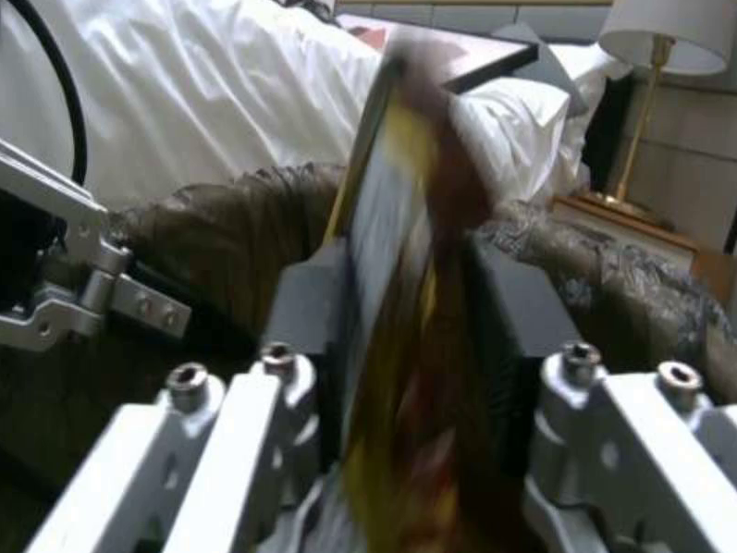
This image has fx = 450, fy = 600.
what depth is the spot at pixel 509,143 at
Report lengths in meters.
approx. 1.061 m
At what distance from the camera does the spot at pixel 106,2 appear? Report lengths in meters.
approx. 0.549 m
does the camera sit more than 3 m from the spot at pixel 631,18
nope
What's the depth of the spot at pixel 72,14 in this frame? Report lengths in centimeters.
approx. 52.7 cm
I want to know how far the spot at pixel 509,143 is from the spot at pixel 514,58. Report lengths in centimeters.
approx. 22.7 cm
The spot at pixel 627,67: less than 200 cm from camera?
yep
